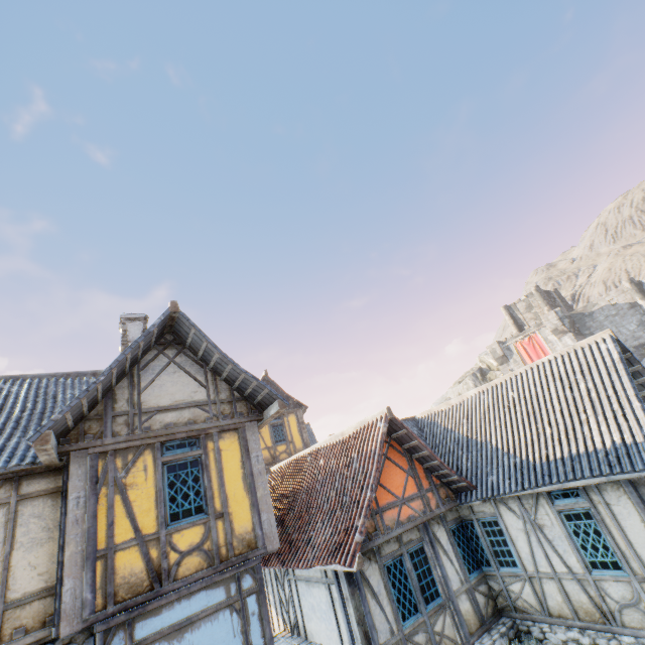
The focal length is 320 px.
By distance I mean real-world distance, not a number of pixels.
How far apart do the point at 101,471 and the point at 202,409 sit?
7.69 feet

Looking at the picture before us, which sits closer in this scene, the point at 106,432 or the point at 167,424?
the point at 106,432

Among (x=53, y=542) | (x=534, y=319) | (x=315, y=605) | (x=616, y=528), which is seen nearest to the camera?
(x=53, y=542)

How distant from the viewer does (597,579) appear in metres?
7.34

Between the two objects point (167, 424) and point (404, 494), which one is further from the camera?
point (404, 494)

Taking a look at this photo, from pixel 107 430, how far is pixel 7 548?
98.0 inches

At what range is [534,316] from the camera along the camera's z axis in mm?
43531

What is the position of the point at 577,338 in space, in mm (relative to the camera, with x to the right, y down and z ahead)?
(28444, 1739, 35906)

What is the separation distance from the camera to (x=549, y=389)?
9.35 meters

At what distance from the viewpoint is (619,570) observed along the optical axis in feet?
23.1

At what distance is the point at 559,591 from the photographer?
7965 mm

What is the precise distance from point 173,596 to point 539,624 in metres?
9.00

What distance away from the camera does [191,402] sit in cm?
823

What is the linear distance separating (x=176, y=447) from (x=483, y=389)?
10.1 metres

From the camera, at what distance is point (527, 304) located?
44.3 meters

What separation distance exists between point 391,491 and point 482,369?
1764 inches

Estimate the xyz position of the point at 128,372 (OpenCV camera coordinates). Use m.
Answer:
(-4.73, 1.22, 7.87)

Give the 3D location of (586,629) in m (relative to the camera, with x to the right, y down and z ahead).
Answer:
(6.12, 7.12, 7.48)

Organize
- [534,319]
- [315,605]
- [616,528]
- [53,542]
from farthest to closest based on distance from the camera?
1. [534,319]
2. [315,605]
3. [616,528]
4. [53,542]

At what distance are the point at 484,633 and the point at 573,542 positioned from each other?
11.6 ft

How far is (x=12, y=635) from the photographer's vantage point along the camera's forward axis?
5672 millimetres

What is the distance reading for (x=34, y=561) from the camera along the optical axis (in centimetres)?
623

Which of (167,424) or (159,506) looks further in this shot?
(167,424)
